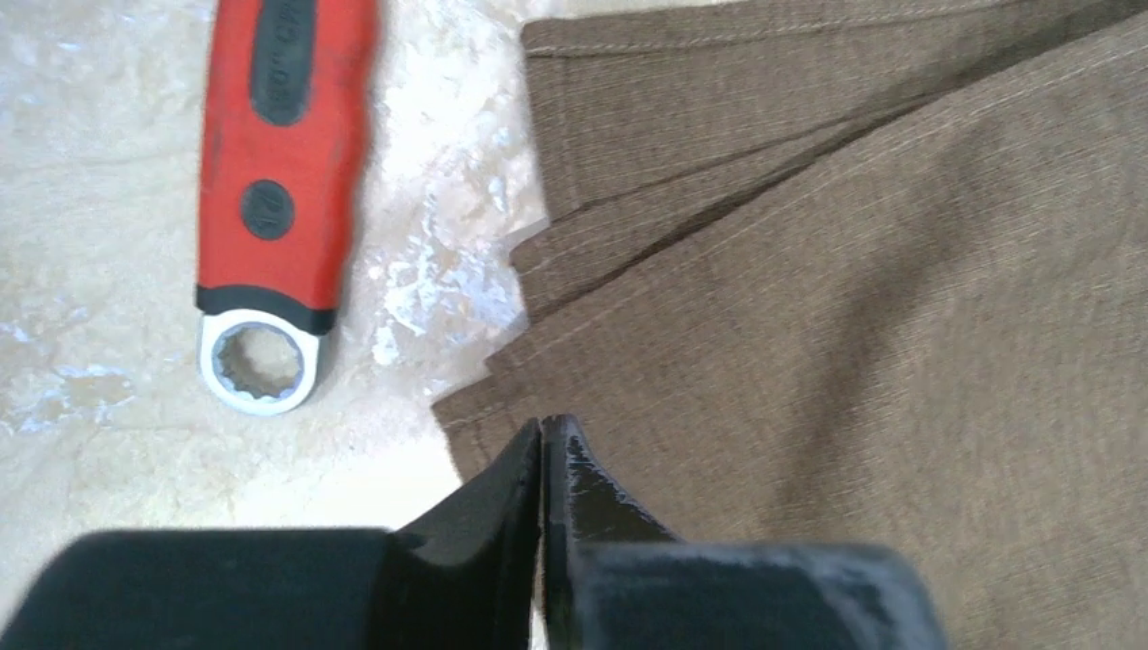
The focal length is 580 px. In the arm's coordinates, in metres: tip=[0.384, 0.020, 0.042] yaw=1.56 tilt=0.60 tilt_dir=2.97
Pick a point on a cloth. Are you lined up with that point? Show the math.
Cloth: at (834, 267)
Going straight down, the gripper lands at: (546, 390)
Offset right in the image ≈ 0.088 m
Offset up in the image ≈ 0.036 m
Image right, in the arm's axes = (cos(yaw), sin(yaw)) = (cos(1.56), sin(1.56)) = (0.011, 1.000)
Image up, in the arm's axes = (-sin(yaw), cos(yaw)) = (-1.000, 0.011)
Move = offset right × image right + offset up × image up = 0.088 × (0.011, 1.000) + 0.036 × (-1.000, 0.011) = (-0.035, 0.088) m
Goal = tip + move = (0.384, 0.020) + (-0.035, 0.088) = (0.349, 0.108) m
Distance to move = √((-0.035)² + 0.088²) = 0.095 m
Lined up (within 0.02 m)? 0.095 ≥ 0.02, so no
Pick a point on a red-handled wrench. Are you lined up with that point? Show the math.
Red-handled wrench: at (293, 46)
Going straight down, the gripper lands at: (546, 390)
Offset right in the image ≈ -0.058 m
Offset up in the image ≈ 0.089 m
Image right, in the arm's axes = (cos(yaw), sin(yaw)) = (cos(1.56), sin(1.56)) = (0.011, 1.000)
Image up, in the arm's axes = (-sin(yaw), cos(yaw)) = (-1.000, 0.011)
Move = offset right × image right + offset up × image up = -0.058 × (0.011, 1.000) + 0.089 × (-1.000, 0.011) = (-0.090, -0.057) m
Goal = tip + move = (0.384, 0.020) + (-0.090, -0.057) = (0.294, -0.037) m
Distance to move = √((-0.090)² + (-0.057)²) = 0.107 m
Lined up (within 0.02 m)? 0.107 ≥ 0.02, so no
